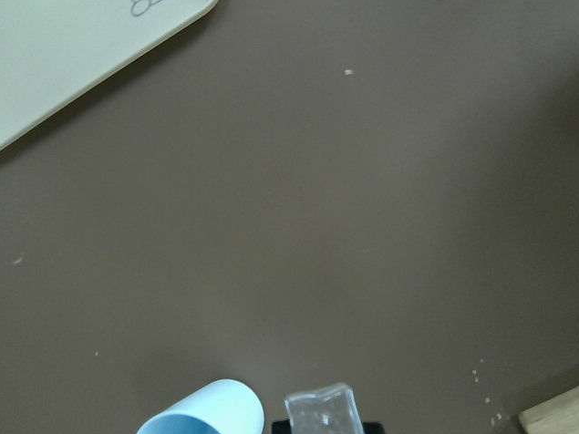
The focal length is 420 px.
farther object (the point at x=29, y=263 | the point at x=295, y=321) ... The point at x=29, y=263.
the point at x=197, y=240 camera range ... 13.5 in.
the point at x=307, y=337 depth estimate ... 12.7 in.
lens-to-point at x=159, y=110 distance ... 13.8 in.
viewer distance to the point at x=270, y=141 ... 12.9 in.
